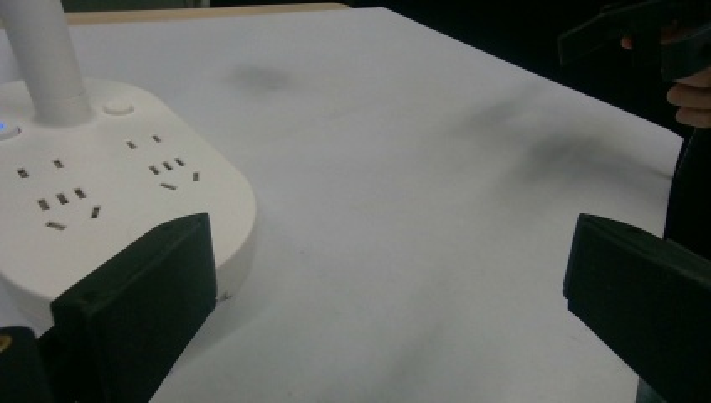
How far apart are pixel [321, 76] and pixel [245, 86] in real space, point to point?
About 3.3 in apart.
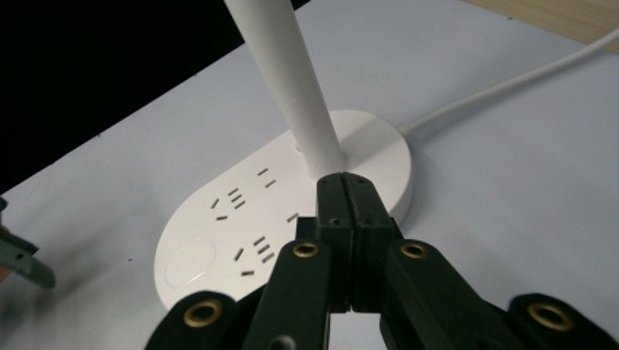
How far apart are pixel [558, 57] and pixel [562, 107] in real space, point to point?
About 2.1 in apart.
